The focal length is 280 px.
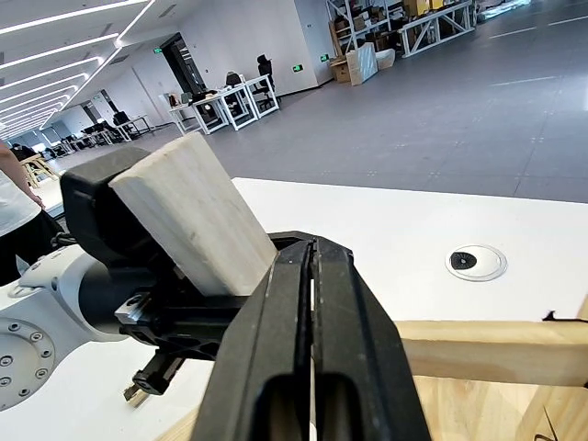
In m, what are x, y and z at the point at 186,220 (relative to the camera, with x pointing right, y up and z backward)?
(-0.045, 0.005, -0.106)

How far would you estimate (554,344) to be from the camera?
0.10 m

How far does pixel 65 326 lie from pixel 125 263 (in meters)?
0.09

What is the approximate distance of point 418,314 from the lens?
27.7 cm

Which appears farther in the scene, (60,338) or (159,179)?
(60,338)

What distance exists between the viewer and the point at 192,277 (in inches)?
4.71

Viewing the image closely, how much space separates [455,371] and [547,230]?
0.933ft

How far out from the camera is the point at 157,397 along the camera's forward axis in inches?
12.04

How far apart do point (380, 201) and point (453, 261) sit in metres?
0.17

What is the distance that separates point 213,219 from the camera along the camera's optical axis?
117 mm

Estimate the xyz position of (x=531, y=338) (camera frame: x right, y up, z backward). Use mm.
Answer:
(80, -37, -98)

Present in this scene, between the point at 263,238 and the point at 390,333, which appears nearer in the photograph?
the point at 390,333

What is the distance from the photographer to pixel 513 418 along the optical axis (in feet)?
0.59

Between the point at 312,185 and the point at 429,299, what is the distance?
0.37m

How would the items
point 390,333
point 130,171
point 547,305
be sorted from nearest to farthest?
point 390,333 < point 130,171 < point 547,305

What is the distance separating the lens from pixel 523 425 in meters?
0.17

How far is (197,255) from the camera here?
11.1cm

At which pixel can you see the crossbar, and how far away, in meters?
(488, 350), 0.103 meters
